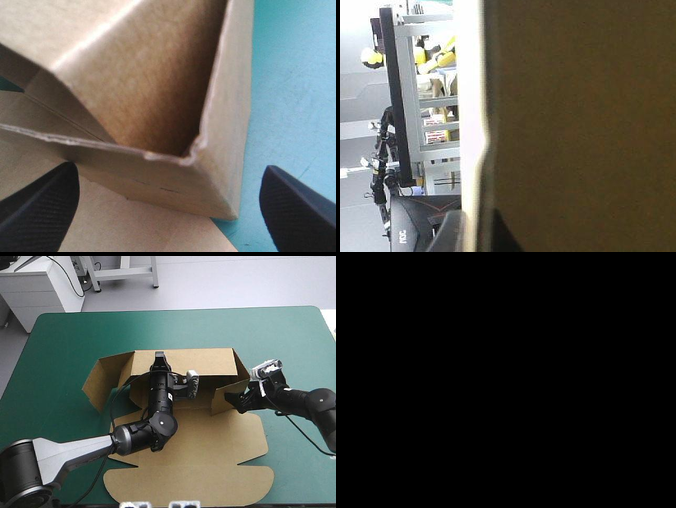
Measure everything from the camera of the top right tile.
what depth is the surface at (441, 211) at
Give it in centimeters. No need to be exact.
about 165 cm

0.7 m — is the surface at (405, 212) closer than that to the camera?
no

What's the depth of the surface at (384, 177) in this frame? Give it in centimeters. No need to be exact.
about 204 cm

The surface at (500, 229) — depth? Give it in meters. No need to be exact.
about 0.10 m

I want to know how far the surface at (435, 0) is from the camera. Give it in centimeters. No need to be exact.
about 319 cm

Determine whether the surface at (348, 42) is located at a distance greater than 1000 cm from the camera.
no

